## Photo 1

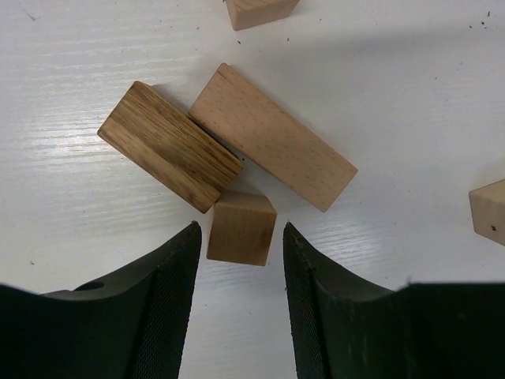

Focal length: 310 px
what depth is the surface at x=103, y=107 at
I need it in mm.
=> 157
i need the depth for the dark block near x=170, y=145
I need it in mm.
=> 138
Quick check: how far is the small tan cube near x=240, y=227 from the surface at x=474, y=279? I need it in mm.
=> 172
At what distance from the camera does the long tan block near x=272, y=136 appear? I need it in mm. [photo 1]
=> 156
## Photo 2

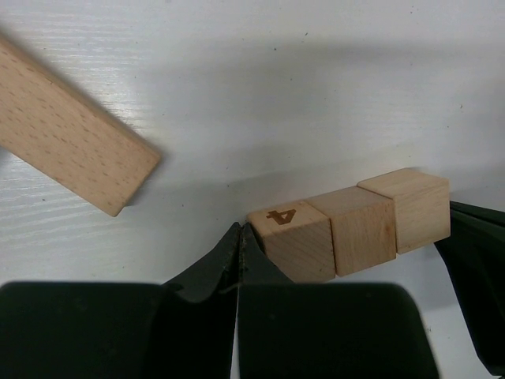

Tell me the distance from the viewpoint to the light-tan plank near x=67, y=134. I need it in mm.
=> 112
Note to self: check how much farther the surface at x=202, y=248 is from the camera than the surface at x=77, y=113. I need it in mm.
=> 38
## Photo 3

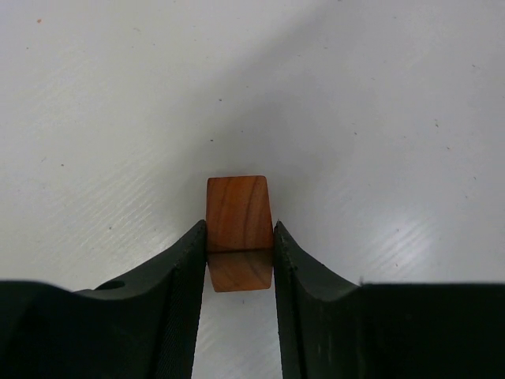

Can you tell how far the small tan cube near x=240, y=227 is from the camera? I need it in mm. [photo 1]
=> 146
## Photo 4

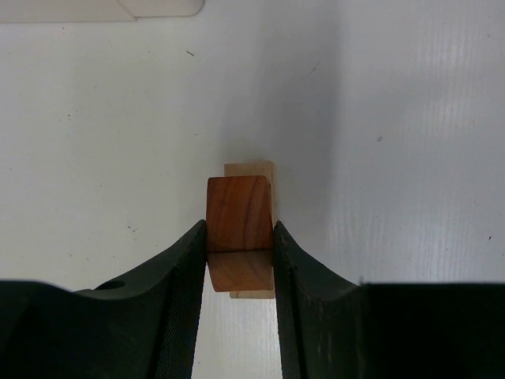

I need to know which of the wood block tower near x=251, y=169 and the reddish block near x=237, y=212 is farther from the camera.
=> wood block tower
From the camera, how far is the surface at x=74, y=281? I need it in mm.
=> 266
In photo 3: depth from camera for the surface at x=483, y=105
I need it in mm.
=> 179
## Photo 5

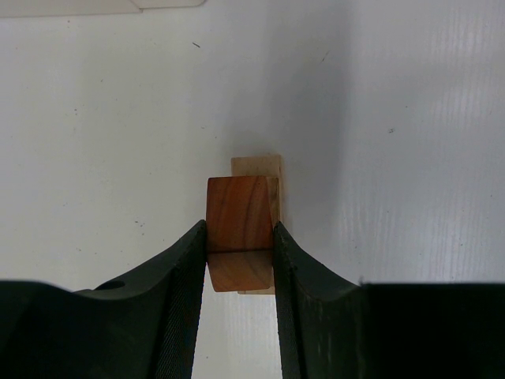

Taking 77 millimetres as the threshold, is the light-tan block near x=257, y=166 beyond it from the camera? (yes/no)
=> Yes
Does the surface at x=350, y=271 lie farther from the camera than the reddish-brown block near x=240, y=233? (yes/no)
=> Yes
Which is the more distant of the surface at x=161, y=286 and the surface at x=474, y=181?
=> surface at x=474, y=181
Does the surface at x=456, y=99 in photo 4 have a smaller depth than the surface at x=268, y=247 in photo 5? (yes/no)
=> No
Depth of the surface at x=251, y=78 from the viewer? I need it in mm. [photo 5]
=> 234
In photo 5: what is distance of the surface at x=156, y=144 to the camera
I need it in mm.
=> 249
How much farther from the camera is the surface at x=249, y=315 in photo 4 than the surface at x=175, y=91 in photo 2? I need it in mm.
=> 119
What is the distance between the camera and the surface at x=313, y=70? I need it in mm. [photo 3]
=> 168
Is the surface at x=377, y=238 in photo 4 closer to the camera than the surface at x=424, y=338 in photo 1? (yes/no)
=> No
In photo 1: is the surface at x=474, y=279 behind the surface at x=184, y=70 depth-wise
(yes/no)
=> Yes
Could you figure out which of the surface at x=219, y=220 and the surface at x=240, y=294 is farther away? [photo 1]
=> surface at x=240, y=294
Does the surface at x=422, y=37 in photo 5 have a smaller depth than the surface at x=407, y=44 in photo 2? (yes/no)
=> No
